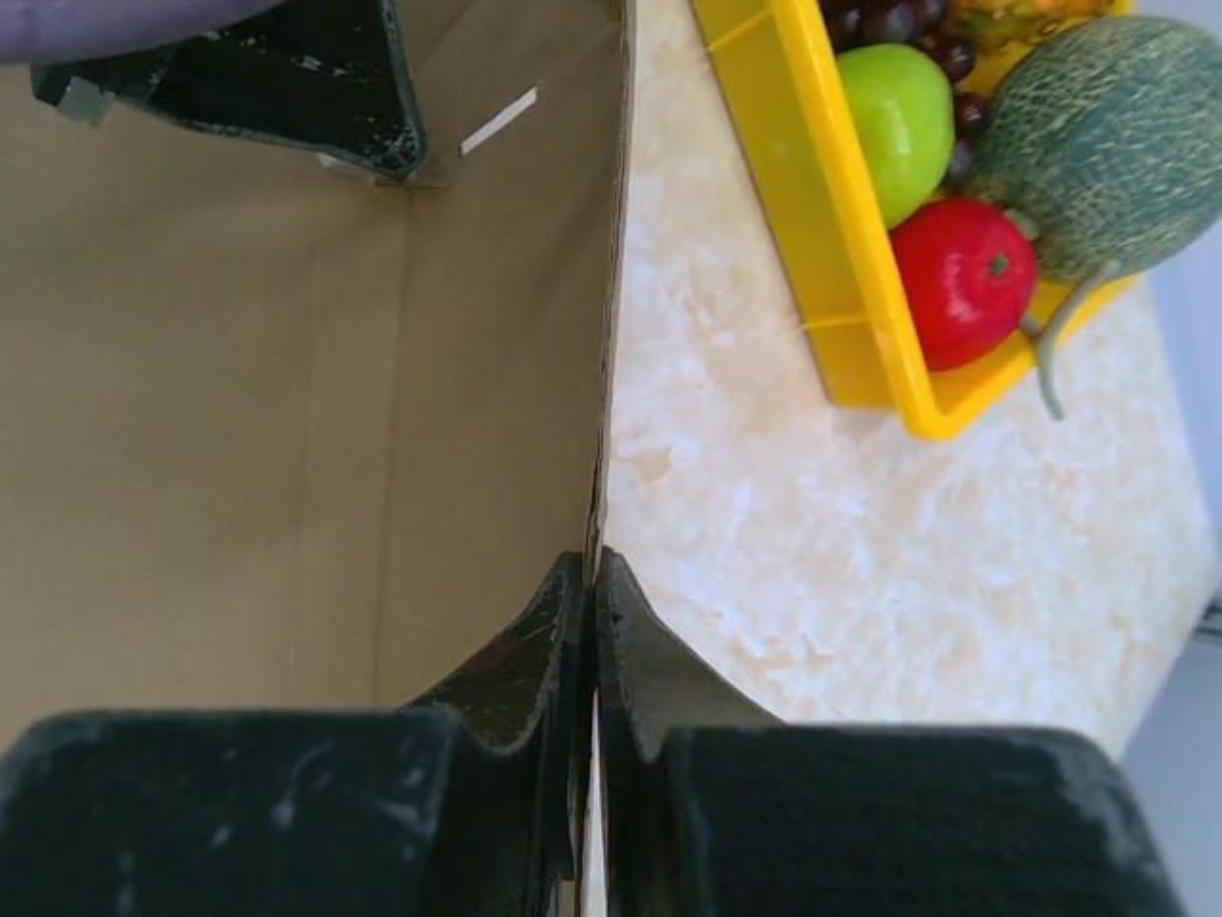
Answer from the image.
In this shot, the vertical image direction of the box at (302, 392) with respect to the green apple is down.
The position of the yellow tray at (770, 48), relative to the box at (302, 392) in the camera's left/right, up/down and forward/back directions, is 15.9 cm to the right, 13.6 cm up and 4.7 cm forward.
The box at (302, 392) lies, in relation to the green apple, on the left side of it in the image.
